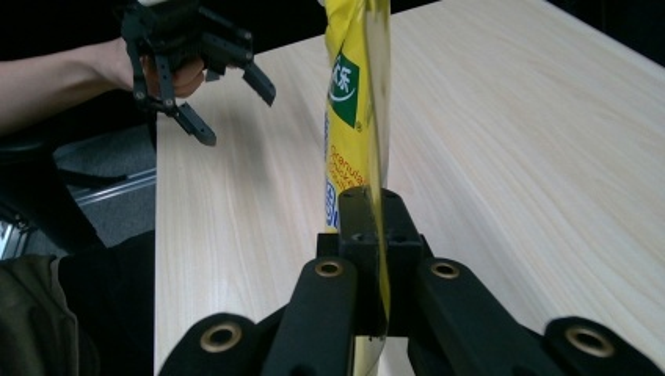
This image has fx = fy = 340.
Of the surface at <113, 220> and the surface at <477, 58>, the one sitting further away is the surface at <113, 220>.
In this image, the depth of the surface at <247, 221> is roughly 34.3cm.
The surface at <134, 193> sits 131.5cm from the camera.
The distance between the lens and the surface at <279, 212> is 34.4cm.
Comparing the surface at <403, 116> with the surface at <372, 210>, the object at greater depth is the surface at <403, 116>.
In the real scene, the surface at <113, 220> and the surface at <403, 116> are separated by 124.7cm, point to point.
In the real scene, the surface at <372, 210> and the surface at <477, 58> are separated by 44.3cm, point to point.
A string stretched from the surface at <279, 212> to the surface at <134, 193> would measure 120.5cm.
